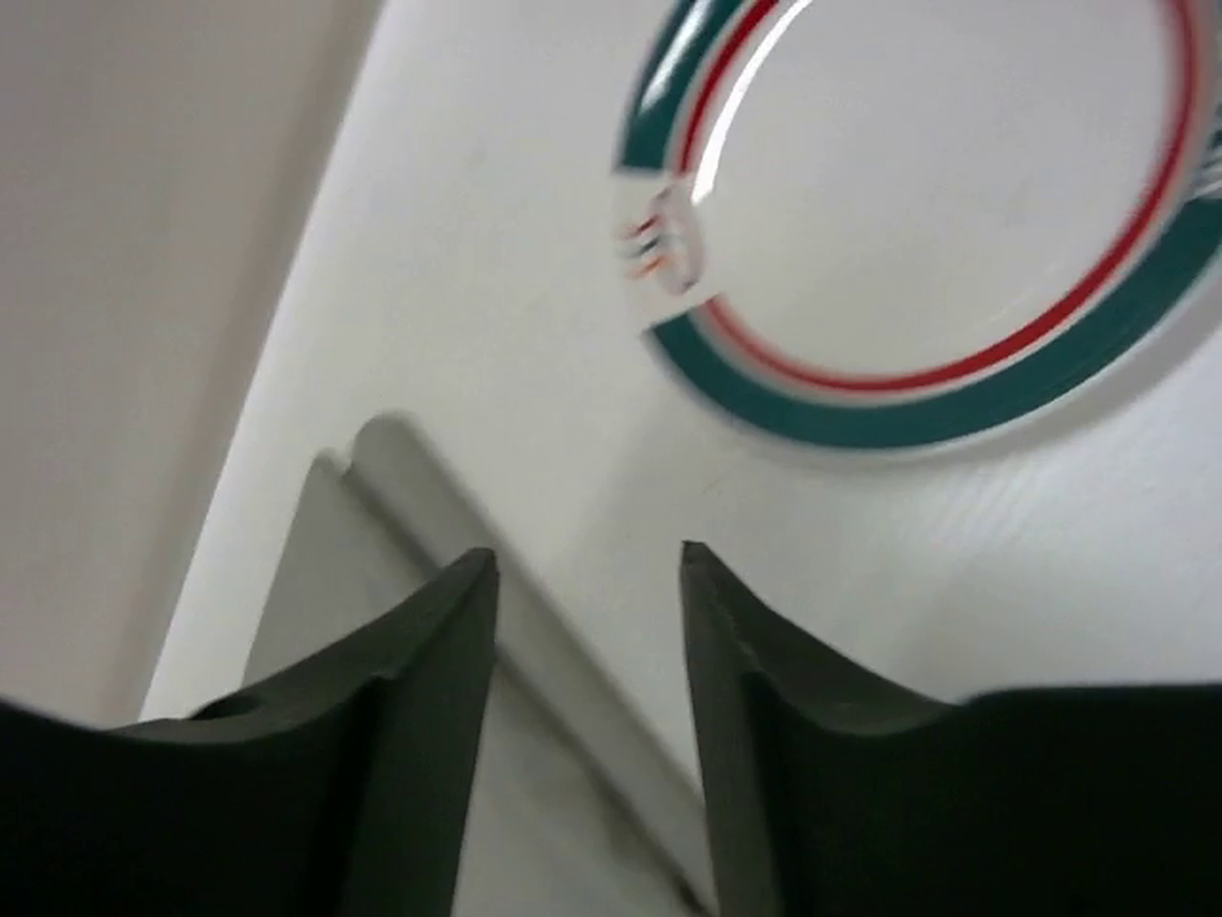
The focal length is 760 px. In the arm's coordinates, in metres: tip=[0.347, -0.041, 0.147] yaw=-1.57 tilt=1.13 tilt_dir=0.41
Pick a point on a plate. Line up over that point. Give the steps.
Plate: at (905, 218)
Where the gripper would land: (856, 551)
Error right in the image ≈ 0.024 m
Error up in the image ≈ 0.106 m
Image right, in the arm's axes = (cos(yaw), sin(yaw)) = (cos(-1.57), sin(-1.57)) = (0.001, -1.000)
Image up, in the arm's axes = (-sin(yaw), cos(yaw)) = (1.000, 0.001)
Move = error right * image right + error up * image up = 0.024 * (0.001, -1.000) + 0.106 * (1.000, 0.001) = (0.106, -0.024) m
Goal = tip + move = (0.347, -0.041) + (0.106, -0.024) = (0.453, -0.065) m
Distance to move = sqrt(0.106^2 + (-0.024)^2) = 0.109 m
Lined up before moving (within 0.02 m)? 0.109 >= 0.02, so no
